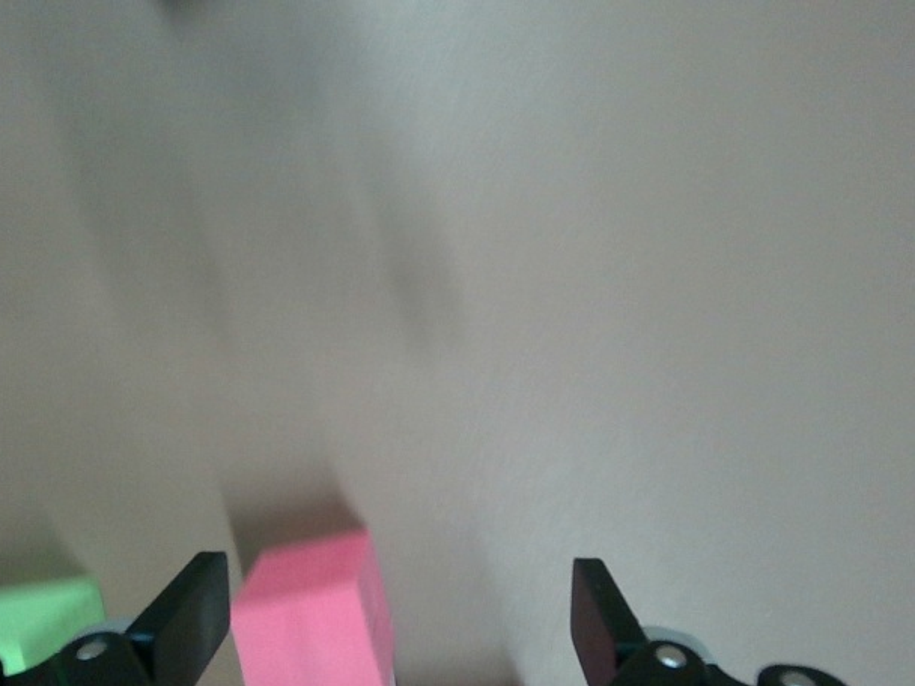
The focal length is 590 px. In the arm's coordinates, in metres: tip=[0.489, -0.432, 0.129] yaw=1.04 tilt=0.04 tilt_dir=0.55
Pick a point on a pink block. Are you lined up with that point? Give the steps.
Pink block: at (310, 625)
Going straight down, the gripper lands at: (409, 459)
Error right in the picture ≈ -0.042 m
Error up in the picture ≈ -0.056 m
Picture right, in the arm's axes = (cos(yaw), sin(yaw)) = (cos(1.04), sin(1.04)) = (0.506, 0.862)
Picture up, in the arm's axes = (-sin(yaw), cos(yaw)) = (-0.862, 0.506)
Move = error right * picture right + error up * picture up = -0.042 * (0.506, 0.862) + (-0.056) * (-0.862, 0.506) = (0.027, -0.065) m
Target = tip + move = (0.489, -0.432) + (0.027, -0.065) = (0.516, -0.497) m
Distance to move = sqrt(0.027^2 + (-0.065)^2) = 0.070 m
Lined up (within 0.02 m)? 0.070 >= 0.02, so no
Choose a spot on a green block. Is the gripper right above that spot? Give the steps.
Green block: at (23, 623)
Going straight down, the gripper lands at: (409, 459)
Error right in the picture ≈ -0.182 m
Error up in the picture ≈ -0.066 m
Picture right, in the arm's axes = (cos(yaw), sin(yaw)) = (cos(1.04), sin(1.04)) = (0.506, 0.862)
Picture up, in the arm's axes = (-sin(yaw), cos(yaw)) = (-0.862, 0.506)
Move = error right * picture right + error up * picture up = -0.182 * (0.506, 0.862) + (-0.066) * (-0.862, 0.506) = (-0.035, -0.190) m
Target = tip + move = (0.489, -0.432) + (-0.035, -0.190) = (0.454, -0.622) m
Distance to move = sqrt((-0.035)^2 + (-0.190)^2) = 0.193 m
Lined up (within 0.02 m)? 0.193 >= 0.02, so no
